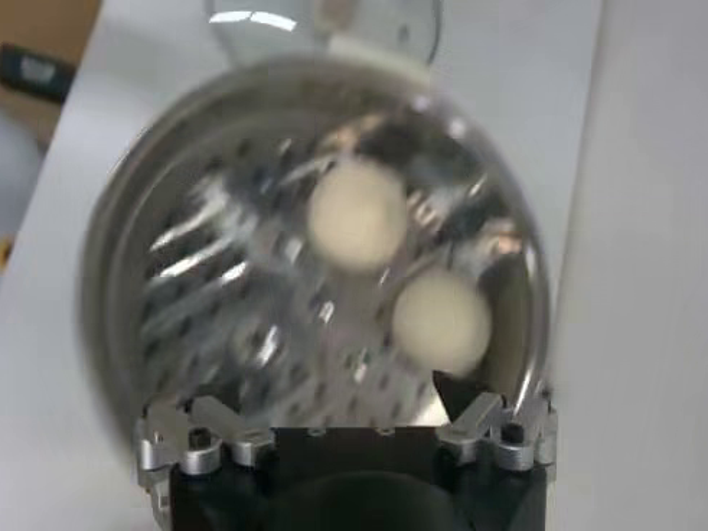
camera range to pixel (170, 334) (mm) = 316
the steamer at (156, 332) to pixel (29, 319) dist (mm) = 199
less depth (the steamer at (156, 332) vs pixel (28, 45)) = steamer at (156, 332)
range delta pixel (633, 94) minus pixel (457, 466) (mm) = 461
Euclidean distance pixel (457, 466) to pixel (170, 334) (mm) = 230
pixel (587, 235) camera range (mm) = 613
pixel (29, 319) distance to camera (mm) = 419
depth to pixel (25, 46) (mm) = 1112
